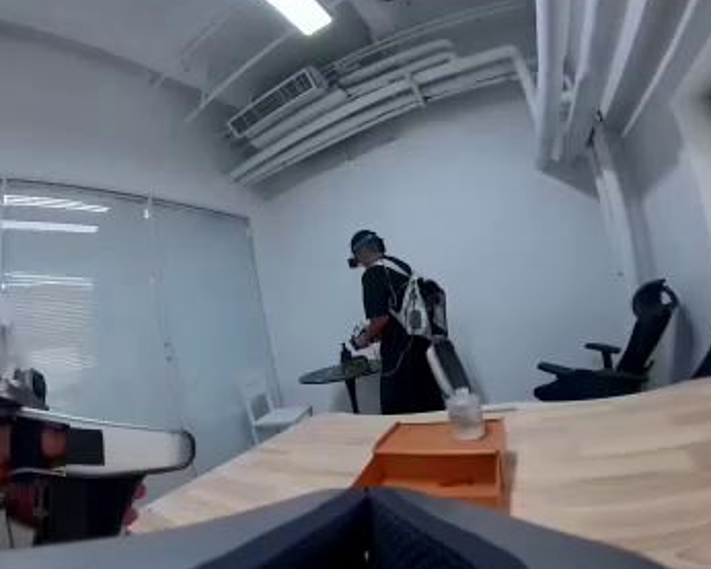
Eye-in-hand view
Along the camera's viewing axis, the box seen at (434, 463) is 0.5 metres out.
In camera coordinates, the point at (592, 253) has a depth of 1.9 metres.
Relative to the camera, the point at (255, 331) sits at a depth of 2.9 metres.
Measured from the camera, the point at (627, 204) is 1.5 metres away.
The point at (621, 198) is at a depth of 1.5 metres.
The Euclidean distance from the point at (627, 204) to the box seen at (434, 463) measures 2.0 metres.
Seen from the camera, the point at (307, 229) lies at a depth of 3.0 metres.
